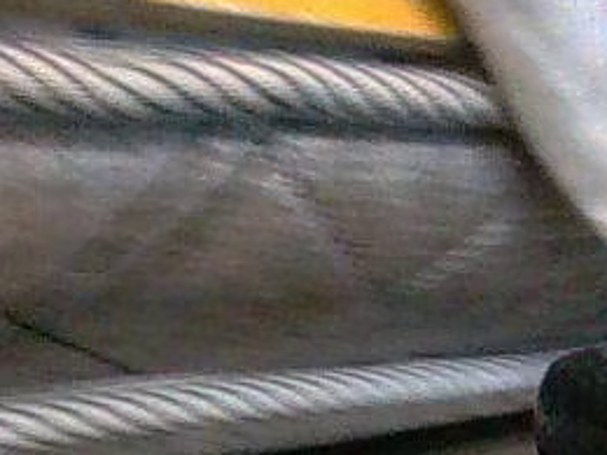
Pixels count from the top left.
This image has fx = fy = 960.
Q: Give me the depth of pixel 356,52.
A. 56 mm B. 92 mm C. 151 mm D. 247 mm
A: C.
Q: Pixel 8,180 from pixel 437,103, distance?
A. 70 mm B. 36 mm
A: A.
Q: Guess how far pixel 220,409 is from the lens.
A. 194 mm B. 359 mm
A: A.
